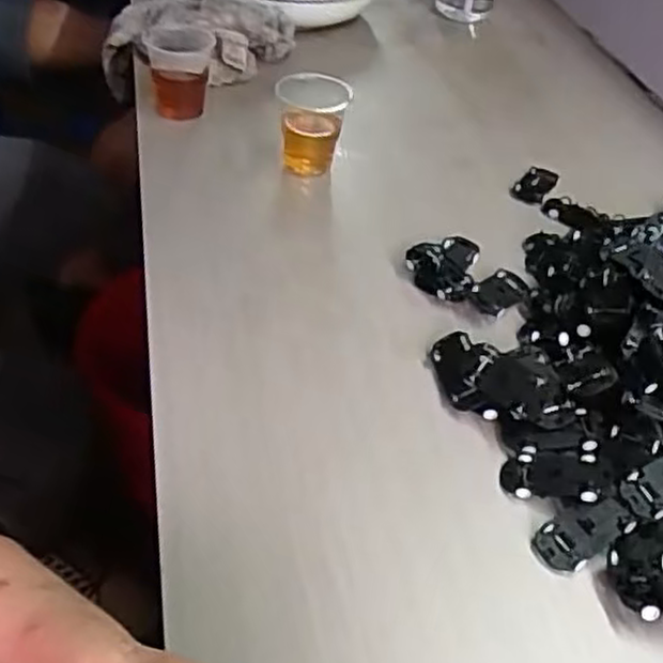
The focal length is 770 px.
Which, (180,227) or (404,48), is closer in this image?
(180,227)

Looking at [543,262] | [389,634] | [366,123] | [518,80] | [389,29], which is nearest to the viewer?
[389,634]

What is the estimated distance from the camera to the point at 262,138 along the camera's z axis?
0.769 meters

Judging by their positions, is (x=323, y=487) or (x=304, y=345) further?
(x=304, y=345)

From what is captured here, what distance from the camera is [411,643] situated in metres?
0.406

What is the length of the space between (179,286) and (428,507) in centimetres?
25.4

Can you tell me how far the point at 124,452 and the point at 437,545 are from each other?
58.8 centimetres

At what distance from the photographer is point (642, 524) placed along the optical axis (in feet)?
1.456

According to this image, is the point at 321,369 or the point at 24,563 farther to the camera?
the point at 321,369

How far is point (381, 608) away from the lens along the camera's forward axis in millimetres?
419

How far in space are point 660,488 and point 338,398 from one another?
8.15 inches

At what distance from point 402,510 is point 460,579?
0.173 ft

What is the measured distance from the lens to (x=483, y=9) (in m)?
1.024

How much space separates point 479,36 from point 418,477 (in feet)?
2.281

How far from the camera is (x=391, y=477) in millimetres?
478

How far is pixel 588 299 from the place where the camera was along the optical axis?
1.788 feet

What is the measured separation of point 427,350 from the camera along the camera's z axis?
0.554 meters

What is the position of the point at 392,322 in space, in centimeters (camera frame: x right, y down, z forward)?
(4.7, -0.7, 58.0)

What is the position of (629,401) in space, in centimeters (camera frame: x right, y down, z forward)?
(18.6, 4.4, 47.5)

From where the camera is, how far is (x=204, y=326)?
556 mm

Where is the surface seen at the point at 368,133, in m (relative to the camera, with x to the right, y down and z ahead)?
(0.037, -0.197, 0.763)

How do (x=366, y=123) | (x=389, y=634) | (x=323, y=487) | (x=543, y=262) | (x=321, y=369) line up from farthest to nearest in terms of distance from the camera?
(x=366, y=123)
(x=543, y=262)
(x=321, y=369)
(x=323, y=487)
(x=389, y=634)

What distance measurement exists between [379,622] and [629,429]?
0.198 meters
